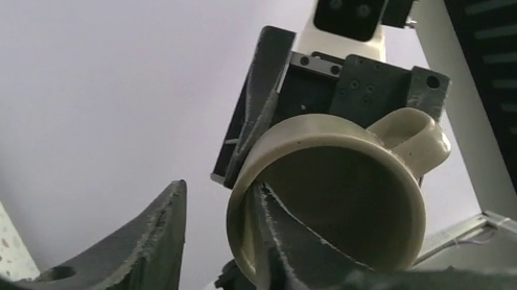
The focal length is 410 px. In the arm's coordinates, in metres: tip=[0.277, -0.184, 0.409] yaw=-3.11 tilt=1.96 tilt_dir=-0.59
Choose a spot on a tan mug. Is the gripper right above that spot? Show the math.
Tan mug: pixel (346, 177)
Where the gripper would land: (220, 185)
Error right in the picture: about 0.021 m
Error up in the picture: about 0.030 m
Picture right, in the arm's axes = (cos(yaw), sin(yaw)) = (cos(-3.11), sin(-3.11)) = (-1.000, -0.032)
Picture up, in the arm's axes = (-sin(yaw), cos(yaw)) = (0.032, -1.000)
Move = error right * picture right + error up * picture up = 0.021 * (-1.000, -0.032) + 0.030 * (0.032, -1.000) = (-0.020, -0.031) m
New position = tip + move = (0.277, -0.184) + (-0.020, -0.031) = (0.257, -0.215) m
Distance to move = sqrt((-0.020)^2 + (-0.031)^2) = 0.037 m
Lined up (within 0.02 m)? 0.037 >= 0.02, so no
